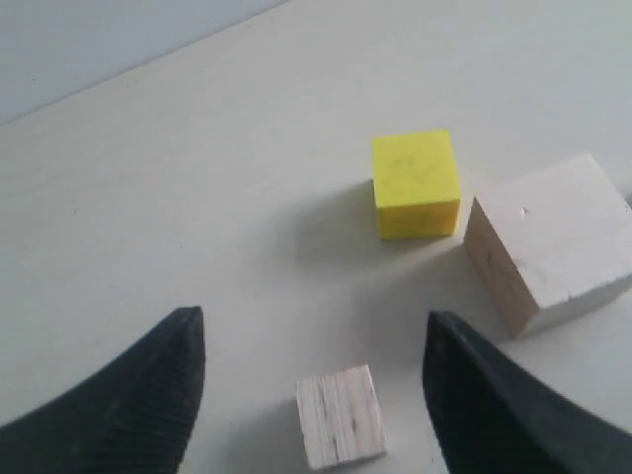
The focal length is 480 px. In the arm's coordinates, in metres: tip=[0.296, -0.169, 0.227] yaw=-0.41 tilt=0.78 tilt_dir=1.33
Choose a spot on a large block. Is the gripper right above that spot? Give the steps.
Large block: pixel (549, 232)
Spot straight below the gripper: (370, 393)
Offset right in the picture: about 0.115 m
Offset up in the picture: about 0.091 m
Picture right, in the arm's axes = (cos(yaw), sin(yaw)) = (cos(-0.41), sin(-0.41)) = (0.917, -0.399)
Picture up, in the arm's axes = (-sin(yaw), cos(yaw)) = (0.399, 0.917)
Move = offset right * picture right + offset up * picture up = 0.115 * (0.917, -0.399) + 0.091 * (0.399, 0.917) = (0.142, 0.038) m
Goal = tip + move = (0.296, -0.169) + (0.142, 0.038) = (0.438, -0.131) m
Distance to move = sqrt(0.142^2 + 0.038^2) = 0.147 m
Lined up (within 0.02 m)? 0.147 >= 0.02, so no
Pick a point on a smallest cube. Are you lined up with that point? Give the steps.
Smallest cube: pixel (339, 409)
Spot straight below the gripper: (370, 393)
Offset right in the picture: about -0.019 m
Offset up in the picture: about -0.008 m
Picture right, in the arm's axes = (cos(yaw), sin(yaw)) = (cos(-0.41), sin(-0.41)) = (0.917, -0.399)
Picture up, in the arm's axes = (-sin(yaw), cos(yaw)) = (0.399, 0.917)
Move = offset right * picture right + offset up * picture up = -0.019 * (0.917, -0.399) + (-0.008) * (0.399, 0.917) = (-0.021, 0.000) m
Goal = tip + move = (0.296, -0.169) + (-0.021, 0.000) = (0.275, -0.169) m
Distance to move = sqrt((-0.021)^2 + 0.000^2) = 0.021 m
Lined up (within 0.02 m)? 0.021 >= 0.02, so no
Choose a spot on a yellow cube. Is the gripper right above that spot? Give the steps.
Yellow cube: pixel (416, 172)
Spot straight below the gripper: (370, 393)
Offset right in the picture: about 0.041 m
Offset up in the picture: about 0.152 m
Picture right, in the arm's axes = (cos(yaw), sin(yaw)) = (cos(-0.41), sin(-0.41)) = (0.917, -0.399)
Picture up, in the arm's axes = (-sin(yaw), cos(yaw)) = (0.399, 0.917)
Move = offset right * picture right + offset up * picture up = 0.041 * (0.917, -0.399) + 0.152 * (0.399, 0.917) = (0.098, 0.123) m
Goal = tip + move = (0.296, -0.169) + (0.098, 0.123) = (0.394, -0.046) m
Distance to move = sqrt(0.098^2 + 0.123^2) = 0.157 m
Lined up (within 0.02 m)? 0.157 >= 0.02, so no
